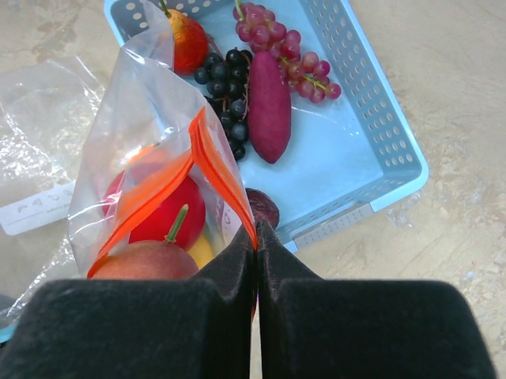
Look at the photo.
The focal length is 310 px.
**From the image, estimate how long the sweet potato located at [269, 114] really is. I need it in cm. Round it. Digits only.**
11

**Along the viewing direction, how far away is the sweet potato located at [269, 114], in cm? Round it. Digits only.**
32

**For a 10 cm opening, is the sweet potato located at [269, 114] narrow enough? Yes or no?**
yes

